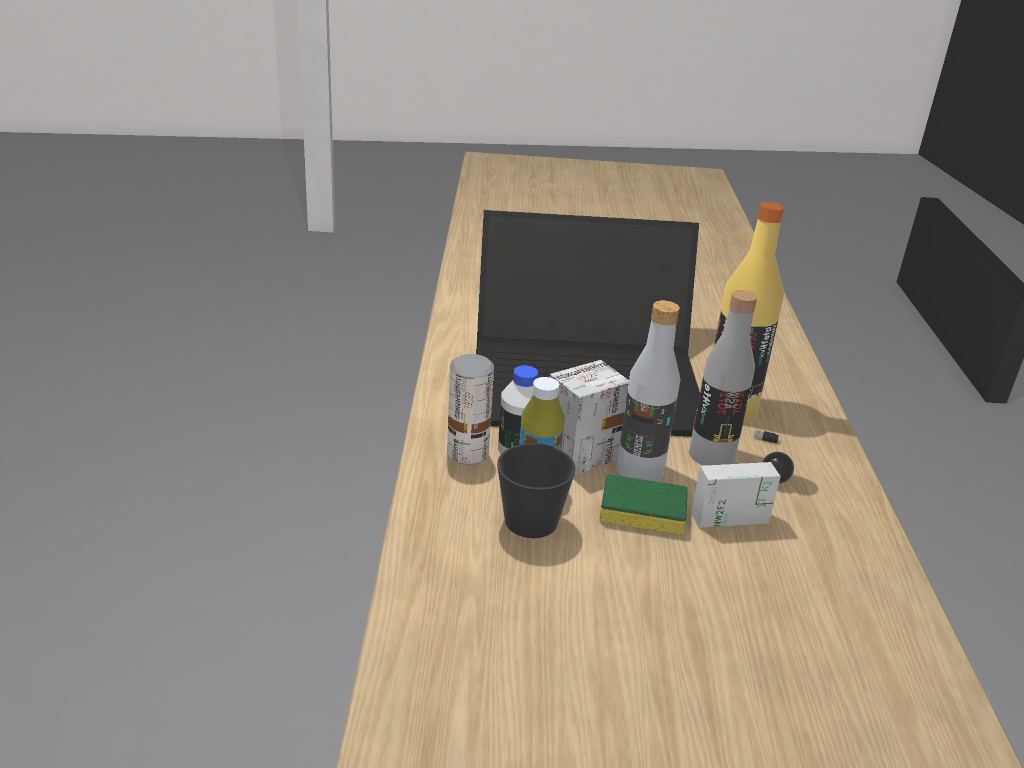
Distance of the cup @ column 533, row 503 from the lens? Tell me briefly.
It's about 3.5 feet away.
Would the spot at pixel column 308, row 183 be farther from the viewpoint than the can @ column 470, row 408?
Yes.
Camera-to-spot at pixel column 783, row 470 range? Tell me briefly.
Roughly 4.0 feet from the viewpoint.
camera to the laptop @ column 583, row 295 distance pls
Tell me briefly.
I'd say 4.8 feet.
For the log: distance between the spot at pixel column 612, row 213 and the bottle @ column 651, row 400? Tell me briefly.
Approximately 3.1 feet.
